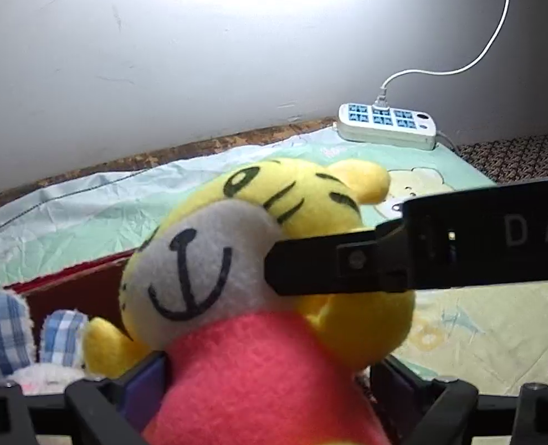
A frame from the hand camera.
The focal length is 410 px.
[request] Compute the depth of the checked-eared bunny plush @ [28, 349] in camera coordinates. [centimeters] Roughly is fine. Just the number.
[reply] 18
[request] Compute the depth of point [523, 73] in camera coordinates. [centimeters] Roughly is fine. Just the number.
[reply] 93
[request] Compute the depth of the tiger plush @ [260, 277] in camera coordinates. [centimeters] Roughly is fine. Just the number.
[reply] 14
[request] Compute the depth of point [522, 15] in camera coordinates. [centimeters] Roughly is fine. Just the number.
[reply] 81
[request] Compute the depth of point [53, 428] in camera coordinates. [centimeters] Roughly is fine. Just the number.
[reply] 8
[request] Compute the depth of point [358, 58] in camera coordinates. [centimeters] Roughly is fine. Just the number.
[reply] 71
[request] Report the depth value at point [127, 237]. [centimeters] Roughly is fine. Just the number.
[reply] 47
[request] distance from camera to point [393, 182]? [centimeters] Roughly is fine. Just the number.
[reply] 57
